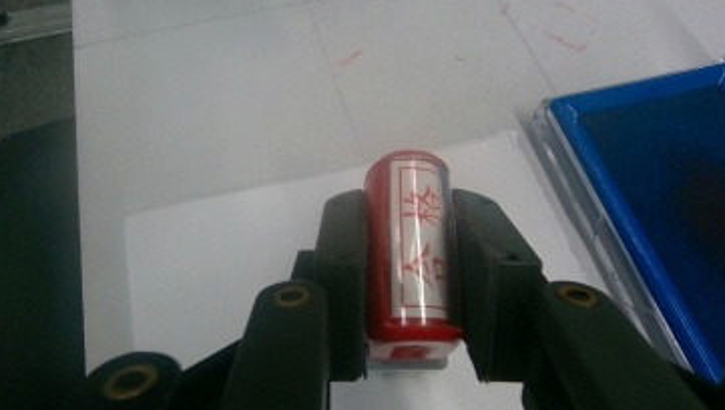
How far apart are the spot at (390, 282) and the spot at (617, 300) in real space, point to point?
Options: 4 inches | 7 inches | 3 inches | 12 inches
4 inches
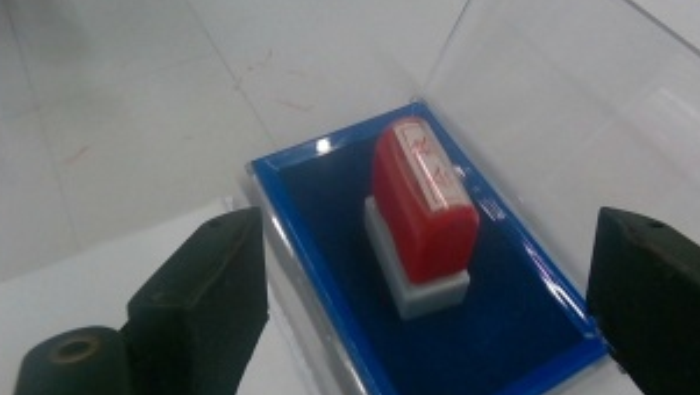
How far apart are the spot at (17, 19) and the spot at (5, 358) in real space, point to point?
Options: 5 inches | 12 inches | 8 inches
8 inches
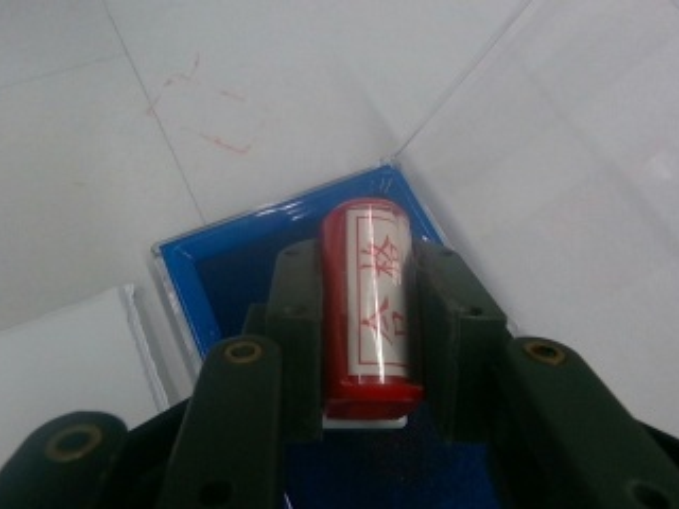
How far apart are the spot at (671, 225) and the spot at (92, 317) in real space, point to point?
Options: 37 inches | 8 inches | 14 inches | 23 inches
8 inches
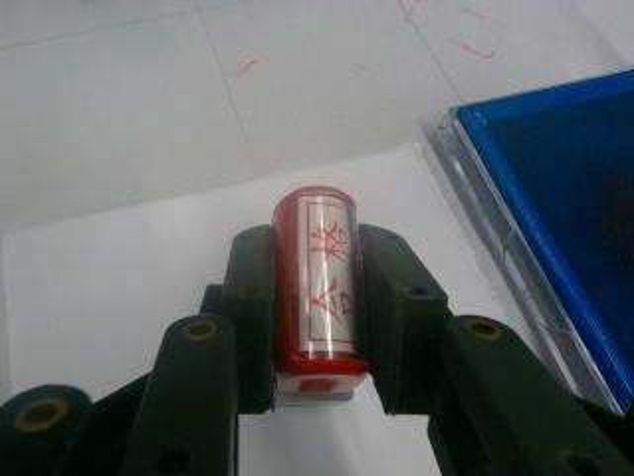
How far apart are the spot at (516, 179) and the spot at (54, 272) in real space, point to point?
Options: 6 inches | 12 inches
6 inches
